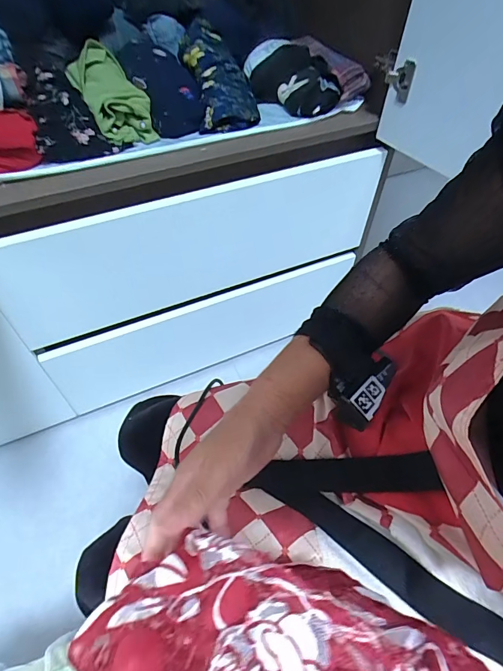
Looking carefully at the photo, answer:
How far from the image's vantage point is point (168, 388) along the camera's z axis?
104.5cm

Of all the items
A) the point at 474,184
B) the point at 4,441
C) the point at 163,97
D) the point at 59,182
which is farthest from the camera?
the point at 4,441

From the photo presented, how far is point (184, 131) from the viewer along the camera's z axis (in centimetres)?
68.2

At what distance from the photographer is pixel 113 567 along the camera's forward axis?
0.364 metres

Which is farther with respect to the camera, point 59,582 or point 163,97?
point 59,582

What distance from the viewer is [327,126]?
2.380 feet

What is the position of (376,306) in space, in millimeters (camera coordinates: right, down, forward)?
(109, -26, 348)

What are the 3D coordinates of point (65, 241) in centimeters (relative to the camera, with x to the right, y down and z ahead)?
(-28.9, -14.6, 61.5)

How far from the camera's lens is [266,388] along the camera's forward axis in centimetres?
30.8

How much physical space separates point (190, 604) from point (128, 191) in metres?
0.583

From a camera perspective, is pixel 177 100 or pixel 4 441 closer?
pixel 177 100

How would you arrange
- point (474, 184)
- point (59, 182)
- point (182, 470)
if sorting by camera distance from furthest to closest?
point (59, 182) → point (182, 470) → point (474, 184)

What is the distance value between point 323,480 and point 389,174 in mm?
674

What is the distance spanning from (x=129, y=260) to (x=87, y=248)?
0.247 ft

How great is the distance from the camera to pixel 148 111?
0.640 m

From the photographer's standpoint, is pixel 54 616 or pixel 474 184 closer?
pixel 474 184

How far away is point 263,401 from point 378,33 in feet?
3.004

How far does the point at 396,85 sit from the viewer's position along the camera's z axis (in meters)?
0.663

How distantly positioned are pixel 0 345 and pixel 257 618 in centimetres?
73.0

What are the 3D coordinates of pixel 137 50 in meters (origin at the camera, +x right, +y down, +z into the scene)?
(-0.219, -0.546, 0.760)

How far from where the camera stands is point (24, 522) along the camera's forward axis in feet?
2.746

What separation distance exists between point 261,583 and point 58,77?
801 millimetres

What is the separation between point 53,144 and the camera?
0.595 metres
